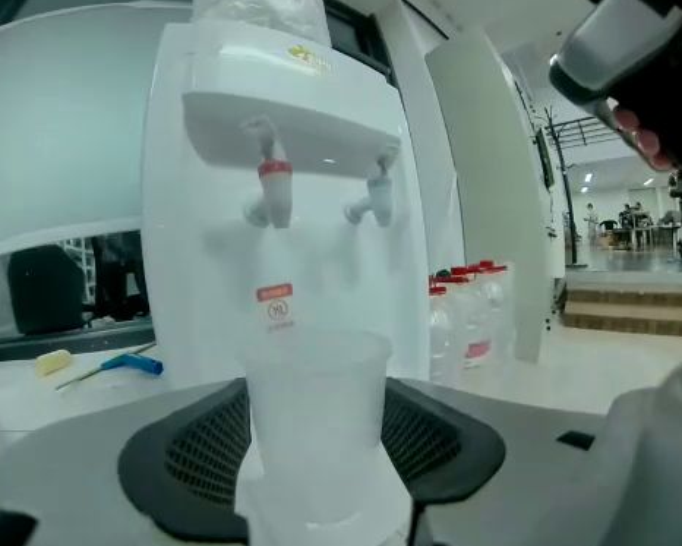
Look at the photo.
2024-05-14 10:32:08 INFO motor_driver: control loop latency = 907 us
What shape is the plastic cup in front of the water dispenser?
It is a round cup that tapers towards its base.

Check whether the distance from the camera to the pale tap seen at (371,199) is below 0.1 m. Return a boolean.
false

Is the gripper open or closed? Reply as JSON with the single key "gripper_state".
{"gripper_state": "open"}

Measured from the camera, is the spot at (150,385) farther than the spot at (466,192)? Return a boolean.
false

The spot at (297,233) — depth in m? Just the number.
0.206

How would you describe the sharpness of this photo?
The photo is rather soft, with little fine detail.

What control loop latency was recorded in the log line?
907 us

